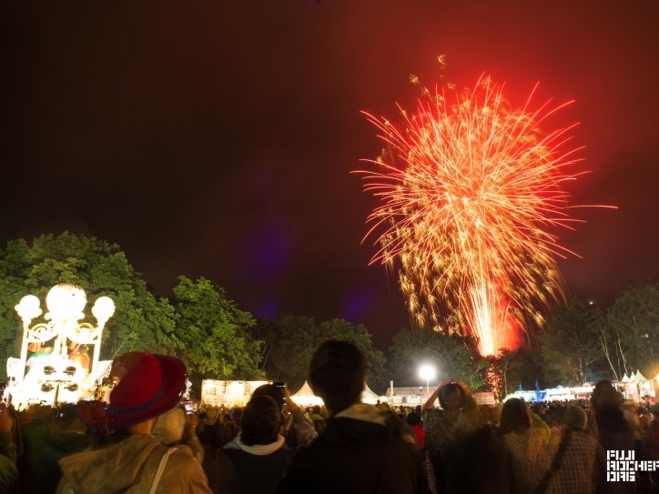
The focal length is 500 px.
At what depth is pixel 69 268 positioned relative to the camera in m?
30.8

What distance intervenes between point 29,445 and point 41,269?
1098 inches

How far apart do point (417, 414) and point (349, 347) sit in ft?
20.6

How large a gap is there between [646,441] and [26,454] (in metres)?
7.21

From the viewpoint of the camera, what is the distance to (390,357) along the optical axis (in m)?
74.0

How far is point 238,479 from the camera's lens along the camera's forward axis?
3.18m

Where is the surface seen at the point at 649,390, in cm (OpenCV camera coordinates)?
(2069, 932, 3275)

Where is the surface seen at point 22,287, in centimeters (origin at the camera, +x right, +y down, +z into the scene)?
(-1834, 240, 2912)

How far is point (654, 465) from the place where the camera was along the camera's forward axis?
5487mm

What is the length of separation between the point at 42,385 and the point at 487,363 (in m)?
60.9

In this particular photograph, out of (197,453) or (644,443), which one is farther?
(644,443)

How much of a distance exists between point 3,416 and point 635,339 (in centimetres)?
5687

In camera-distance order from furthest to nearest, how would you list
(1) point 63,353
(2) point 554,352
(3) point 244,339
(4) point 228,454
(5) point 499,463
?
(2) point 554,352, (3) point 244,339, (1) point 63,353, (5) point 499,463, (4) point 228,454

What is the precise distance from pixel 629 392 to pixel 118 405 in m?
40.9

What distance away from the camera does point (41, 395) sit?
77.5ft

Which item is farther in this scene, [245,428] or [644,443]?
[644,443]

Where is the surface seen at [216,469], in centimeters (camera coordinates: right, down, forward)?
(-76, 150, 332)

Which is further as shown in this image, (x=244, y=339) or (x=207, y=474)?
(x=244, y=339)

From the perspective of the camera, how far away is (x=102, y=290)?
32712mm

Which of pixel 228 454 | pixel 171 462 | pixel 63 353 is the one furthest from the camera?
pixel 63 353

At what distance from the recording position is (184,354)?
3832 cm

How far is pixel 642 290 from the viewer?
5065cm

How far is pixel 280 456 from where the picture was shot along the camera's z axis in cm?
329
